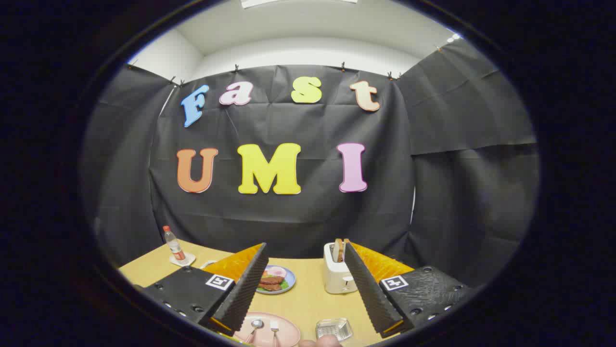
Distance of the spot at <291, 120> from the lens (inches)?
The spot at <291, 120> sits about 33.0 in away.

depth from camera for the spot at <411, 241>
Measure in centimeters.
Its depth is about 73.9 cm.

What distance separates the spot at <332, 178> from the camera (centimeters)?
Its depth is about 82.9 cm.

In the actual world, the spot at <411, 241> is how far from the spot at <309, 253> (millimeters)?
Close to 644 mm.

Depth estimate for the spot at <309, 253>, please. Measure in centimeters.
Looks like 76.7 cm.

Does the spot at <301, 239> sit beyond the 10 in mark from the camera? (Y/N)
Y

